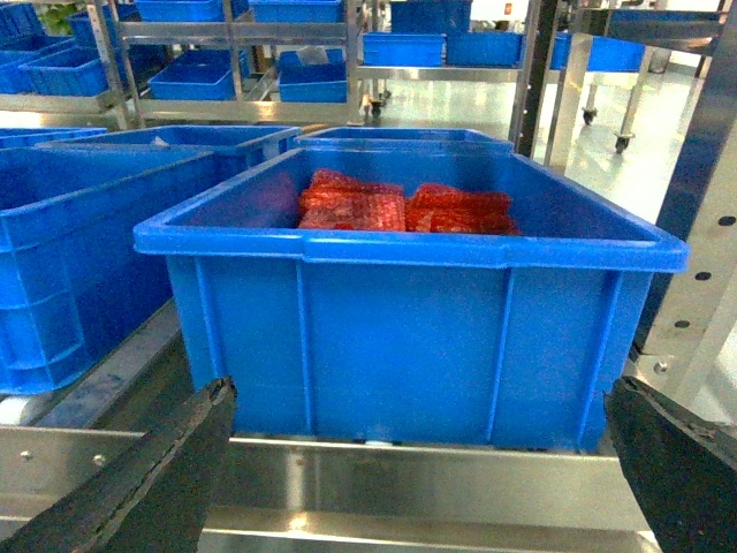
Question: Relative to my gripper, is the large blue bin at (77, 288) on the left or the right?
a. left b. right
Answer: a. left

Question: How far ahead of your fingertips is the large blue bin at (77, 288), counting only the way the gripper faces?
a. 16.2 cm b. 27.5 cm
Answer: b. 27.5 cm

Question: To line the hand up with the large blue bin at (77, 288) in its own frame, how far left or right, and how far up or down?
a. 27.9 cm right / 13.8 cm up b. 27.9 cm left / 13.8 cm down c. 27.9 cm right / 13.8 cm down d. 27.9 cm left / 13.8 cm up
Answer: b. 27.9 cm left / 13.8 cm down

